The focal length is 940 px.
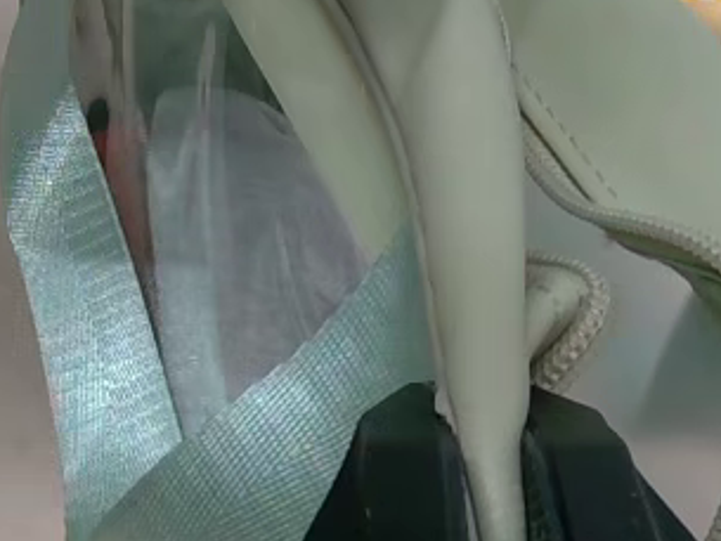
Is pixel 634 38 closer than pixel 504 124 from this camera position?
No

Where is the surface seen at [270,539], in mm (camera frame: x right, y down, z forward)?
(-11, 32, 111)

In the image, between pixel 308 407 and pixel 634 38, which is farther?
pixel 634 38

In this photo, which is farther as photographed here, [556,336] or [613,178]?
[613,178]

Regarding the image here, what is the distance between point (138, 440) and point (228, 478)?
0.177 ft

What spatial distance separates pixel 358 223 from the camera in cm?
11.4

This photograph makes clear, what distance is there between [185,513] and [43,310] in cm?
7.5

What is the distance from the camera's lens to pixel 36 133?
17.9 centimetres

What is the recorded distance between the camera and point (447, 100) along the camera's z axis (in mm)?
99

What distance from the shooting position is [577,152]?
4.89 inches

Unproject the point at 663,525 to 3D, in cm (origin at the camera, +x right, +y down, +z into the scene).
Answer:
(2.2, 1.9, 6.8)

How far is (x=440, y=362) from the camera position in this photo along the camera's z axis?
88mm

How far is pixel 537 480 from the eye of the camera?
2.88 inches

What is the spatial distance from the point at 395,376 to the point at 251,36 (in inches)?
2.37

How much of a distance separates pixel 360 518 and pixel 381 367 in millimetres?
34

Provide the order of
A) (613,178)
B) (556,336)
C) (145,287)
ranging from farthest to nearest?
(145,287) → (613,178) → (556,336)

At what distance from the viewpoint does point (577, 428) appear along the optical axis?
7.9 cm

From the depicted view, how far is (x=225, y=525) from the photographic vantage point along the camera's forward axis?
0.368ft

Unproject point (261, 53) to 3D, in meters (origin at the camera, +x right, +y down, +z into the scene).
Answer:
(-0.014, -0.030, 0.133)

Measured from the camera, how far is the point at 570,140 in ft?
0.413

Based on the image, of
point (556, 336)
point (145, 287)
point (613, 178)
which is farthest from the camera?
point (145, 287)

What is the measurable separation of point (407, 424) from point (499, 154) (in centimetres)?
3.1

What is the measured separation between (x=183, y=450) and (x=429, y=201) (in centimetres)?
4.3
